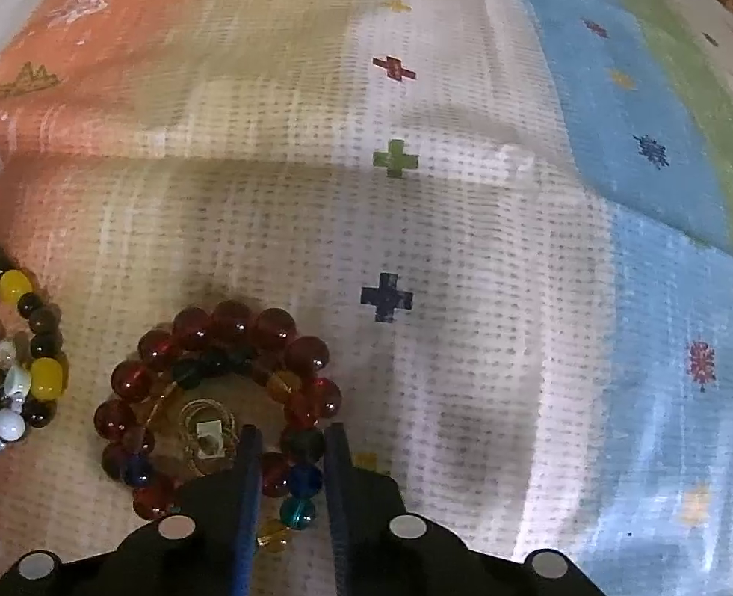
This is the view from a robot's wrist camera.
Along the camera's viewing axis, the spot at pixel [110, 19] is 0.195 metres out.
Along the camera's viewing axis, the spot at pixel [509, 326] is 0.147 metres out.
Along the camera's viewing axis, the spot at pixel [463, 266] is 0.153 metres out.
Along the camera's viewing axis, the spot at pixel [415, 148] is 0.169 metres out.
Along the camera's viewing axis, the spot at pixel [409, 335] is 0.143 metres out.
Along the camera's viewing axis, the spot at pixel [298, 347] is 0.132 metres out.
